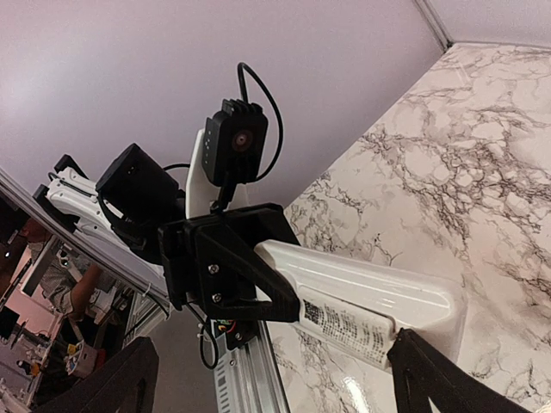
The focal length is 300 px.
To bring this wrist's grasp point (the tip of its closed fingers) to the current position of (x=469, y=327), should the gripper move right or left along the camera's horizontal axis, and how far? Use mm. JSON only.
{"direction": "right", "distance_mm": 196}

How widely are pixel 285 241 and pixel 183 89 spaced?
0.497 metres

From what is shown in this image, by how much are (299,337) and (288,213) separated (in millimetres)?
287

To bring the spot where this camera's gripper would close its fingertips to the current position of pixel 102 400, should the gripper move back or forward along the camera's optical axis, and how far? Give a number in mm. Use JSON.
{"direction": "back", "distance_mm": 38}

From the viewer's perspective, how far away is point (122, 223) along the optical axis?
1.026 ft

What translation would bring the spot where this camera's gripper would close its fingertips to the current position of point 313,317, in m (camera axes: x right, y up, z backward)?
(0.020, -0.004, -0.044)

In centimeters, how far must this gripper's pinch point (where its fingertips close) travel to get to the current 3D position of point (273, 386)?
32.8

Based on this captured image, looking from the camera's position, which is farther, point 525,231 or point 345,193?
point 345,193

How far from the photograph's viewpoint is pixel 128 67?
1.720ft

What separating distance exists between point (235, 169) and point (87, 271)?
52.16 inches

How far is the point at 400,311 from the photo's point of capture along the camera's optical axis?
3.86 inches

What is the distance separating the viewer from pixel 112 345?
2426 mm

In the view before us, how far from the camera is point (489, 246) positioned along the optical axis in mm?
264

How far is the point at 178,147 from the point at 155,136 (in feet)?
0.189

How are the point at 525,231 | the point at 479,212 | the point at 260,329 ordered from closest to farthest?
1. the point at 525,231
2. the point at 479,212
3. the point at 260,329

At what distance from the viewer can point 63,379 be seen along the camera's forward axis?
2193 millimetres

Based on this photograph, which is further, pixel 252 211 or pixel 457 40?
pixel 457 40

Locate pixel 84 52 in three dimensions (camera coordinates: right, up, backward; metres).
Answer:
(-0.389, 0.320, -0.487)

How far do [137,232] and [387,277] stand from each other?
275 millimetres

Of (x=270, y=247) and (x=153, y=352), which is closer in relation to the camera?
(x=153, y=352)

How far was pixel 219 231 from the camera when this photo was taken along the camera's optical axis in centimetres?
18.2

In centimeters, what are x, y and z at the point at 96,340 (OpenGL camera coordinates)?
(-184.7, -145.5, -258.4)

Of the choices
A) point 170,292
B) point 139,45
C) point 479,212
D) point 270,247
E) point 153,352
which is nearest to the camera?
point 153,352

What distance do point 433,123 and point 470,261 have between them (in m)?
0.281

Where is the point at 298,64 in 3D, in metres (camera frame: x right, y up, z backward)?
(0.063, 0.303, -0.590)

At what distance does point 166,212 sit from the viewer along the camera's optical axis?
0.255 metres

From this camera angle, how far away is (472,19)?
0.464m
